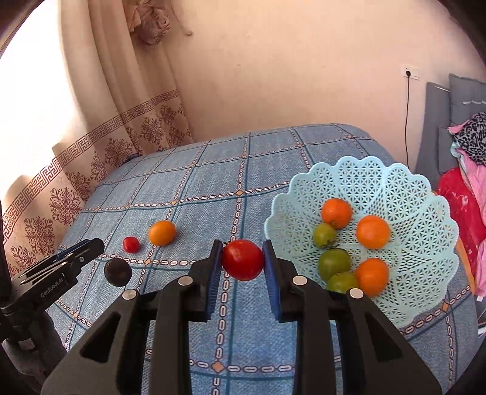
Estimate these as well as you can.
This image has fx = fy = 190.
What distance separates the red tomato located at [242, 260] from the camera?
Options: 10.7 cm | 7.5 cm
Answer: 10.7 cm
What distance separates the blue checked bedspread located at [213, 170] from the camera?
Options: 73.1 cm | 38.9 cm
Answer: 38.9 cm
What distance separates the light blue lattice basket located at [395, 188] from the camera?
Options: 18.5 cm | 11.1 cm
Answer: 18.5 cm
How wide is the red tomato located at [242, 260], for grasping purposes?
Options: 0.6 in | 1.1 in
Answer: 1.1 in
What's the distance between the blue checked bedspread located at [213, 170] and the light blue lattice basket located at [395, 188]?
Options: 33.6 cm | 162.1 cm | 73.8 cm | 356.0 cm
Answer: 33.6 cm
